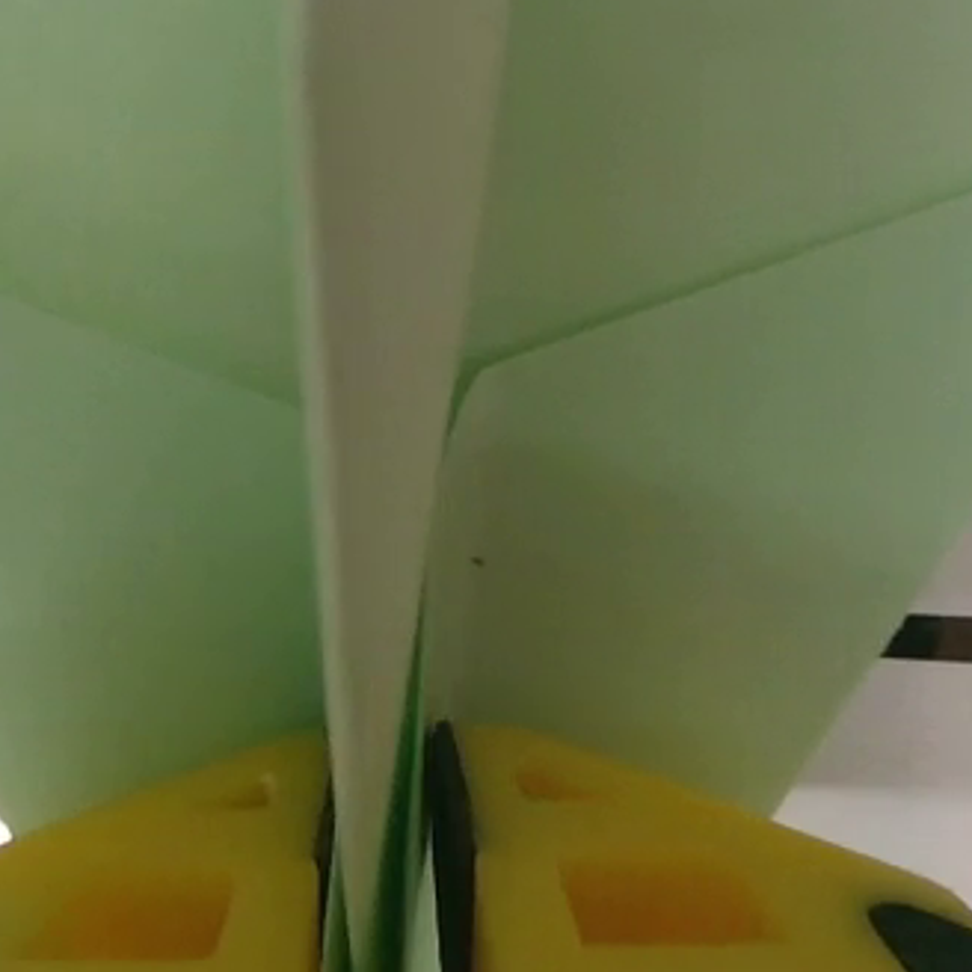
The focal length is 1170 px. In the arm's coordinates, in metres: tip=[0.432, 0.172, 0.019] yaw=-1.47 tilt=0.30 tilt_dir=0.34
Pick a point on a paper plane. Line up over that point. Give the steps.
Paper plane: pixel (16, 226)
Going straight down, the gripper lands at: (395, 788)
Gap right in the image: about -0.029 m
Gap up in the image: about 0.045 m
Image right, in the arm's axes = (cos(yaw), sin(yaw)) = (cos(-1.47), sin(-1.47)) = (0.101, -0.995)
Image up, in the arm's axes = (-sin(yaw), cos(yaw)) = (0.995, 0.101)
Move = gap right * image right + gap up * image up = -0.029 * (0.101, -0.995) + 0.045 * (0.995, 0.101) = (0.042, 0.033) m
New position = tip + move = (0.432, 0.172) + (0.042, 0.033) = (0.474, 0.205) m
Length of the move = sqrt(0.042^2 + 0.033^2) = 0.053 m
Already lined up (within 0.02 m)? 0.053 >= 0.02, so no
